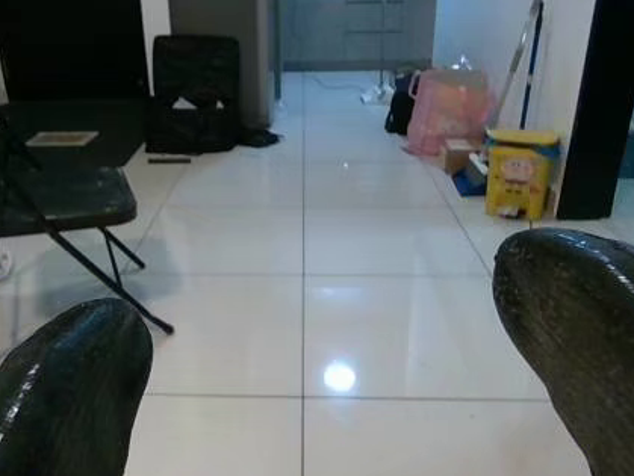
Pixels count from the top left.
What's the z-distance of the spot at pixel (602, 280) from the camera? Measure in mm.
80 mm
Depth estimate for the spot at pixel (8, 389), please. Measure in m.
0.067 m
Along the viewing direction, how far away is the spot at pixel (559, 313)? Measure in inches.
3.4 in
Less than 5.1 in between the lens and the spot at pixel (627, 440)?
Yep
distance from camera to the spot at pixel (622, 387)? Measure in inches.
2.9 in
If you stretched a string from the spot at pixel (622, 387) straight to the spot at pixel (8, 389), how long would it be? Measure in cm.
7.1 cm
